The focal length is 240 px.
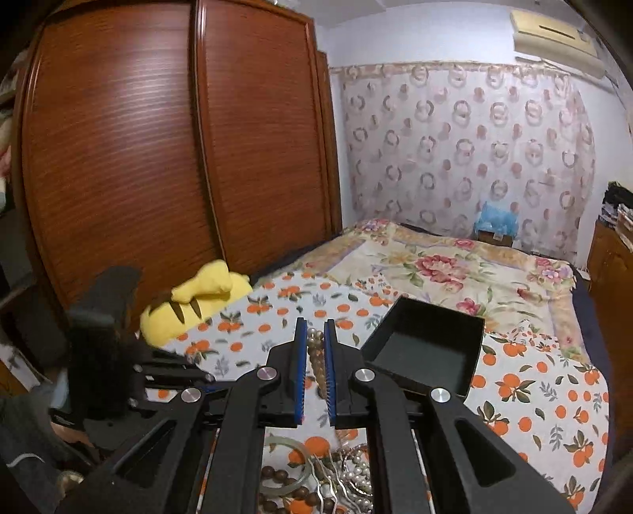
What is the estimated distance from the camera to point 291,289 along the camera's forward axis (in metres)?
0.48

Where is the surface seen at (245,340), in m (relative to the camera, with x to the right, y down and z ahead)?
(-0.111, 0.117, 0.365)

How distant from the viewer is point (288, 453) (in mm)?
199

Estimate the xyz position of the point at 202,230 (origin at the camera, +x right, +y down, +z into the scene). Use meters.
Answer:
(-0.448, -0.144, 0.893)

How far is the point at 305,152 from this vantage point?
118.3 cm

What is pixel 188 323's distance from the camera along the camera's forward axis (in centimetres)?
59.2

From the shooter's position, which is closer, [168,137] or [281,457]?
[281,457]

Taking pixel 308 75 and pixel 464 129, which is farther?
pixel 464 129

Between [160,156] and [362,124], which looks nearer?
[160,156]

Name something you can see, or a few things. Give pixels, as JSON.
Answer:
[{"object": "pearl-and-bead necklace", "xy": [315, 356]}]

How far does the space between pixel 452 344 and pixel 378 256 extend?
92.8cm

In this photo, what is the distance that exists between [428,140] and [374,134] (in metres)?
0.50

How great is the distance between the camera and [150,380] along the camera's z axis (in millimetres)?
152

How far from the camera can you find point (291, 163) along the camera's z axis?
113.0cm

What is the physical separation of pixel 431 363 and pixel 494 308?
67.3 centimetres

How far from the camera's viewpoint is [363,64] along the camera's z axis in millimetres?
1635

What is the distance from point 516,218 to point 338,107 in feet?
6.21

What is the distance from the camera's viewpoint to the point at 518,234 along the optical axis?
1.46 metres
